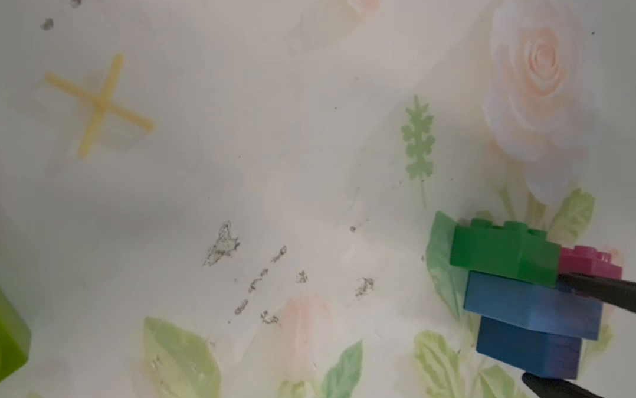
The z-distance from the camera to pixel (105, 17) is five inches.
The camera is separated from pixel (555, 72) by eleven inches.
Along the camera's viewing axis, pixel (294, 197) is six inches out.
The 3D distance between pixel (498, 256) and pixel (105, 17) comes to seven inches.
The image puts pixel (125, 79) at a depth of five inches.
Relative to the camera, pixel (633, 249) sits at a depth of thirteen inches.
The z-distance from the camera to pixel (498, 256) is eight inches.
